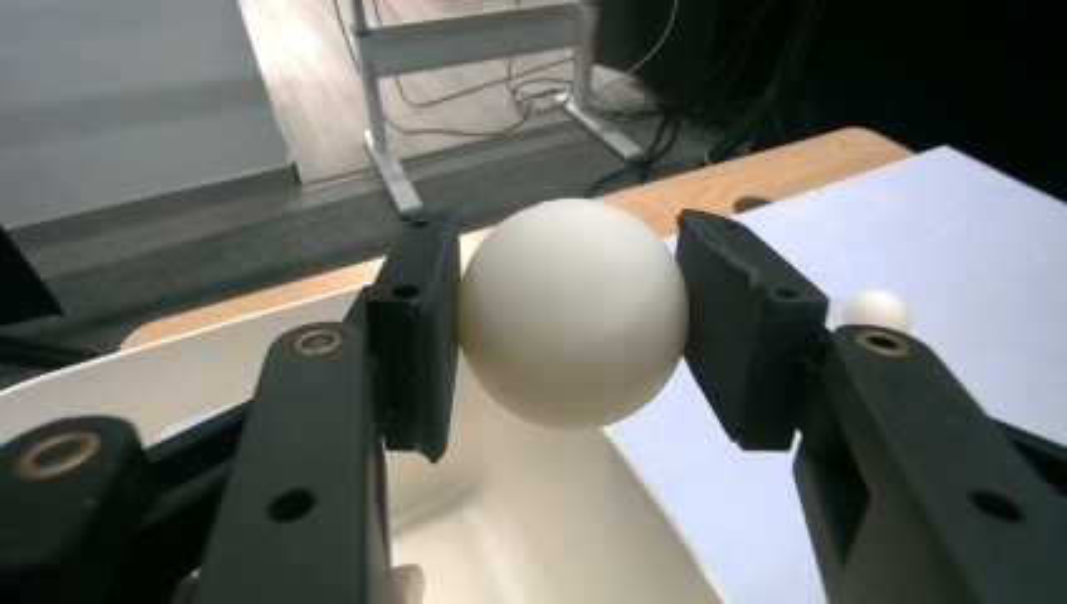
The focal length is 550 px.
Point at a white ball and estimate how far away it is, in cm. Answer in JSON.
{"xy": [572, 290], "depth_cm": 10.3}
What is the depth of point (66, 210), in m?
1.491
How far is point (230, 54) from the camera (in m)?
1.452
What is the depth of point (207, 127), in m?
1.528
